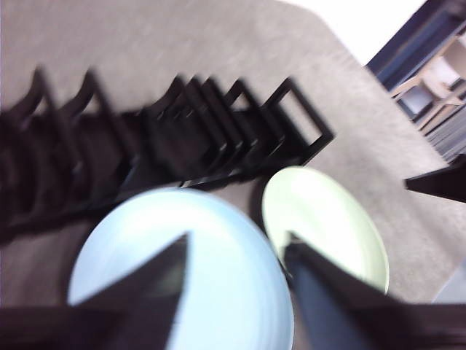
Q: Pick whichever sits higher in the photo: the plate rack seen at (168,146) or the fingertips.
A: The plate rack seen at (168,146).
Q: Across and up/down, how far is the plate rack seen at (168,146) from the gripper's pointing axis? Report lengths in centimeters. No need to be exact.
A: 8 cm left, 3 cm down.
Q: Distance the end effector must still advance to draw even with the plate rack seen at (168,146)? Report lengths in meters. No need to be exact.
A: 0.25 m.
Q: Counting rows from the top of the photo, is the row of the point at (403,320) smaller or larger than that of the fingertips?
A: Larger.
